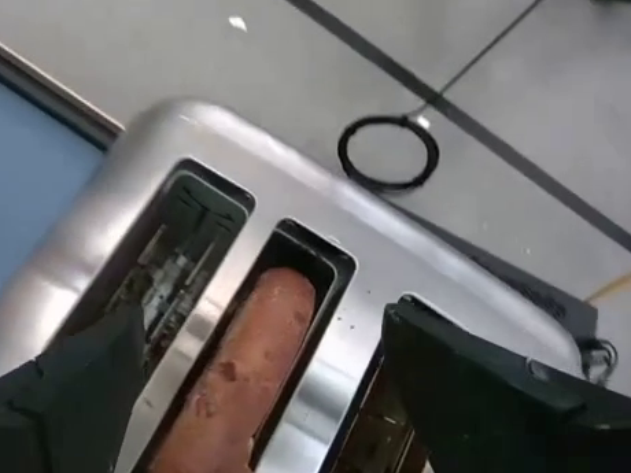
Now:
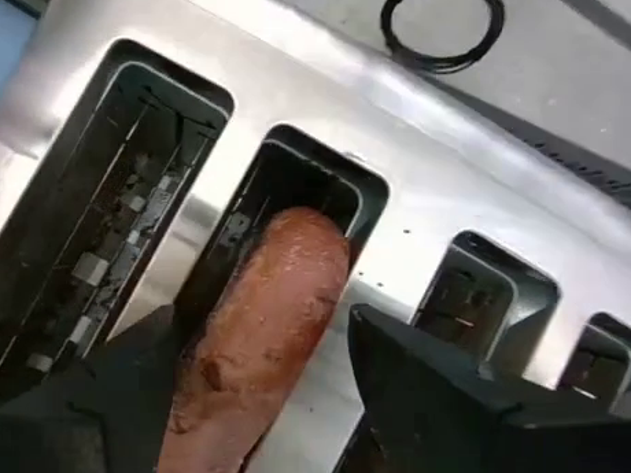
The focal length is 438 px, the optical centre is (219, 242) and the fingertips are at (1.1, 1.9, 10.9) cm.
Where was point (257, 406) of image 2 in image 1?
[261, 391]
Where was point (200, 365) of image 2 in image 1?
[220, 366]
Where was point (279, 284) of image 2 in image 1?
[269, 310]
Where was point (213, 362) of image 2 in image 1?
[229, 363]
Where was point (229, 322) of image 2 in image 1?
[238, 337]
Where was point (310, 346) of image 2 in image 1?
[295, 351]
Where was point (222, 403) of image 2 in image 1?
[238, 390]
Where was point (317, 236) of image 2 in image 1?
[292, 281]
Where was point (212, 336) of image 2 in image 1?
[226, 347]
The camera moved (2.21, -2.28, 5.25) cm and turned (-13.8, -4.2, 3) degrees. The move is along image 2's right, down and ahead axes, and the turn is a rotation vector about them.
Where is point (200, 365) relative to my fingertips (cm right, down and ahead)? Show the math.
Same point in image 1: (220, 366)
Lens distortion: small
Corrected for the turn = (220, 366) rotated by (13.8, 4.2, -3) degrees = (255, 257)
Parallax in y = 257 - 365 = -108 px
Pixels from centre = 257 - 242 = 15 px
Depth = (focal length × move down - pixels from centre × move ahead) / parallax = (438 × (-2.28) - 15 × 5.25) / (-108) = (-998.64 - 78.75) / (-108) = -1077.39 / (-108) = 10.0 cm
Right of the camera = (x - centre x) × depth / focal length = (200 - 219) × 10.0 / 438 = -0.4 cm
Down from the camera = (y - centre y) × depth / focal length = (365 - 242) × 10.0 / 438 = 2.8 cm
From the fingertips = (right, down, depth) - fingertips = (-0.4, 2.8, 10.0) - (1.1, 1.9, 10.9) = (-1.5, 0.9, -0.9) cm
Would closing now pinch that exact spot? yes
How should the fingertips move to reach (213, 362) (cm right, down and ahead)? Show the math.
Same point in image 1: (229, 363)
Lens distortion: small
Corrected for the turn = (229, 363) rotated by (13.8, 4.2, -3) degrees = (264, 253)
Parallax in y = 253 - 362 = -109 px
Pixels from centre = 253 - 242 = 11 px
Depth = (focal length × move down - pixels from centre × move ahead) / parallax = (438 × (-2.28) - 11 × 5.25) / (-109) = (-998.64 - 57.75) / (-109) = -1056.39 / (-109) = 9.7 cm
Right of the camera = (x - centre x) × depth / focal length = (213 - 219) × 9.7 / 438 = -0.1 cm
Down from the camera = (y - centre y) × depth / focal length = (362 - 242) × 9.7 / 438 = 2.7 cm
From the fingertips = (right, down, depth) - fingertips = (-0.1, 2.7, 9.7) - (1.1, 1.9, 10.9) = (-1.2, 0.8, -1.2) cm
Would closing now pinch that exact spot? yes
